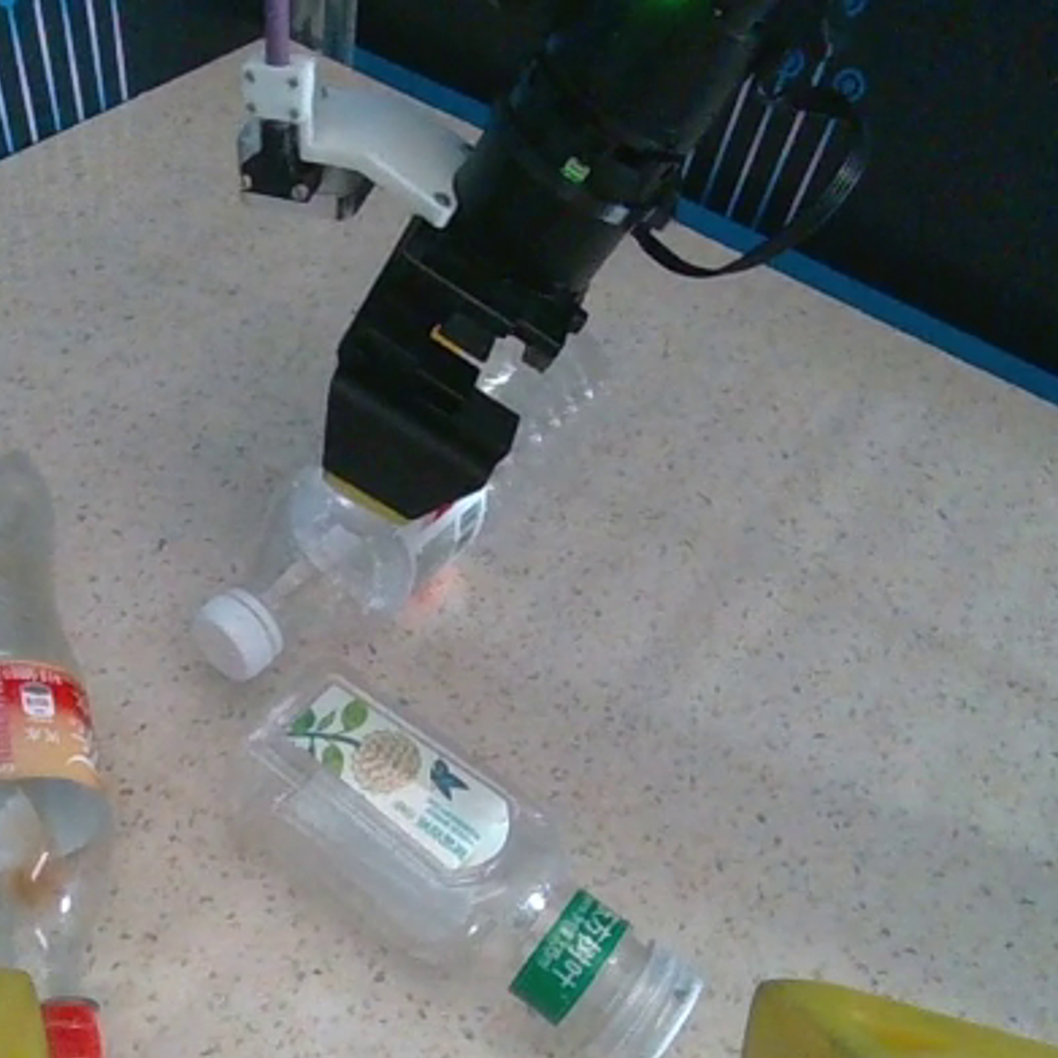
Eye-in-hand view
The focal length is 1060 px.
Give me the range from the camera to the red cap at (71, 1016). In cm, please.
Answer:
The depth is 29.7cm.
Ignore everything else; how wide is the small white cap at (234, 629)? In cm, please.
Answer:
Roughly 3.2cm.
